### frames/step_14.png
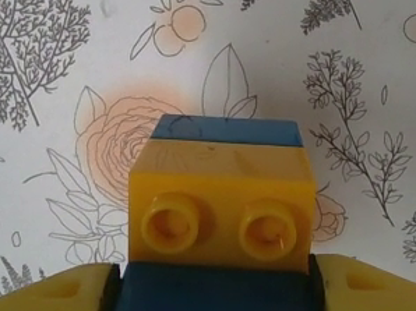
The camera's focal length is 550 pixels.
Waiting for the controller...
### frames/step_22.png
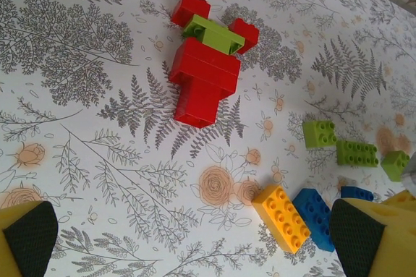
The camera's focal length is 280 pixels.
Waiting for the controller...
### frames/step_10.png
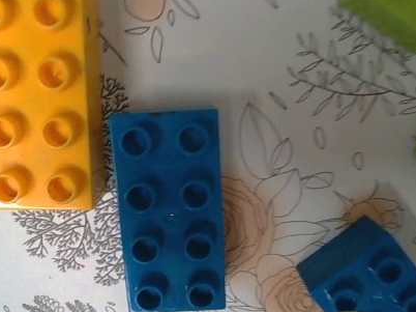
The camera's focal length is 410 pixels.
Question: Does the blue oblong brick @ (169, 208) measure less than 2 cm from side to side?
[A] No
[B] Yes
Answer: A

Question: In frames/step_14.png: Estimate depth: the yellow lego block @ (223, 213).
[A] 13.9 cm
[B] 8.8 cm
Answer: B

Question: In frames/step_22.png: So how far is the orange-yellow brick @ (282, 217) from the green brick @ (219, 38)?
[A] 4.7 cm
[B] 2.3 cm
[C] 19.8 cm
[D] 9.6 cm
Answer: C

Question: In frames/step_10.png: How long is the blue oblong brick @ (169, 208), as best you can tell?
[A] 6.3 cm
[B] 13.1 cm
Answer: A

